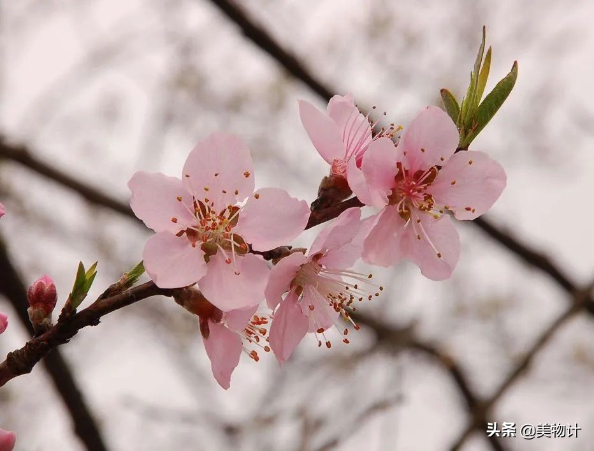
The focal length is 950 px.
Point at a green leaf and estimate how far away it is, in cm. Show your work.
Location: (492, 104)
Edges: (463, 147), (517, 61)
Apparent size = √((517 - 463)² + (147 - 61)²) = 102 px
Physical size ≈ 1.9 cm
Depth = focal length · physical size / apparent size = 950 · 1.9 / 102 = 17.7 cm
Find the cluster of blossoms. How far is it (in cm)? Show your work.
Location: (274, 218)
Edges: (154, 282), (498, 164)
Apparent size = √((498 - 154)² + (282 - 164)²) = 364 px
Physical size ≈ 7.1 cm
Depth = focal length · physical size / apparent size = 950 · 7.1 / 364 = 18.5 cm
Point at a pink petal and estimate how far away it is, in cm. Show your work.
Location: (220, 170)
Edges: (219, 210), (220, 133)
Apparent size = √((220 - 219)² + (210 - 133)²) = 77 px
Physical size ≈ 1.5 cm
Depth = focal length · physical size / apparent size = 950 · 1.5 / 77 = 18.5 cm
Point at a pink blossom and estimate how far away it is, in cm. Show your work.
Location: (215, 222)
Edges: (157, 173), (263, 295)
Apparent size = √((263 - 157)² + (295 - 173)²) = 162 px
Physical size ≈ 3.1 cm
Depth = focal length · physical size / apparent size = 950 · 3.1 / 162 = 18.2 cm
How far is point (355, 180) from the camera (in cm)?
17.3
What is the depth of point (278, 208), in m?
0.177
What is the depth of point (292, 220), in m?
0.174
